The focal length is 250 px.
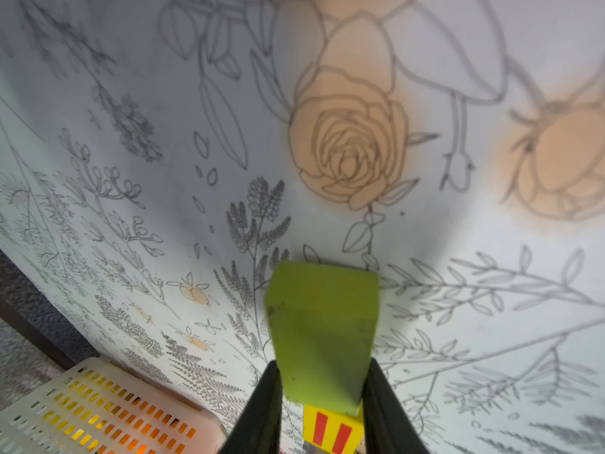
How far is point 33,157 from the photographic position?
4.72 inches

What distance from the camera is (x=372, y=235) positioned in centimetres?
6.7

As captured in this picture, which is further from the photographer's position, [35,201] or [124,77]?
[35,201]

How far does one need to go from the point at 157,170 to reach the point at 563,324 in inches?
4.86

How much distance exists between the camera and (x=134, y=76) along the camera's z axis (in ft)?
0.234

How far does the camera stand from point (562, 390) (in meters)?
0.069

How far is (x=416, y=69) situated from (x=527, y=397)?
9.9 centimetres

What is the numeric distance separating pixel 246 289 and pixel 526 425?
0.114m

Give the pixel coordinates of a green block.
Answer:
(321, 314)

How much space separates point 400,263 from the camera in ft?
0.224

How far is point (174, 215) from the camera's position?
10.1 centimetres

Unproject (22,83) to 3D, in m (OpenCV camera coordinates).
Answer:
(-0.094, -0.045, 0.093)

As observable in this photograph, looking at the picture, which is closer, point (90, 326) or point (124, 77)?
point (124, 77)

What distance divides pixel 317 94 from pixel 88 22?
0.206ft

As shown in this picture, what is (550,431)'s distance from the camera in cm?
8.0

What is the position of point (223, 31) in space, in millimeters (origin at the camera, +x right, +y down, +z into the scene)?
(-16, -38, 55)

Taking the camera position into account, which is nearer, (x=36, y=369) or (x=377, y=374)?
(x=377, y=374)

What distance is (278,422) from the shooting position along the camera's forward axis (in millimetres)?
87
